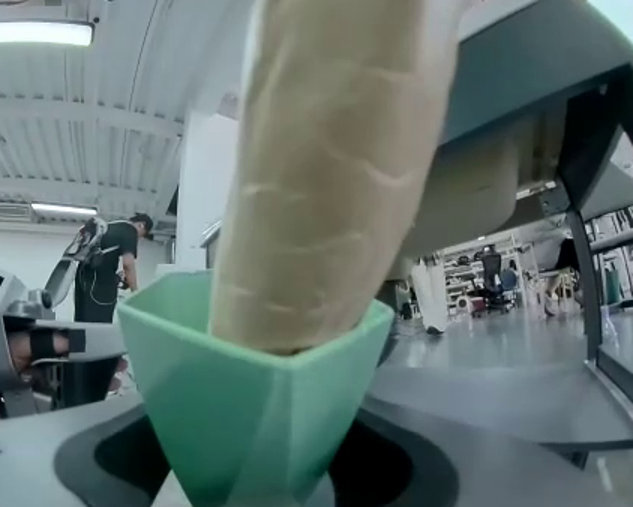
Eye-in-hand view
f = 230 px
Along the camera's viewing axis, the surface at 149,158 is 8.4 ft out.
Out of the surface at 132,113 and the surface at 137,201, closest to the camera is the surface at 132,113.
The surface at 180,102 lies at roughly 6.6 ft from the camera.
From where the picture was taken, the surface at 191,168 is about 5.6 ft away.
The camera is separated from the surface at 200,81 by 5.9 ft.
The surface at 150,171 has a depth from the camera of 9.2 ft.
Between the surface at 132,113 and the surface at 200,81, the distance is 2.9 ft.
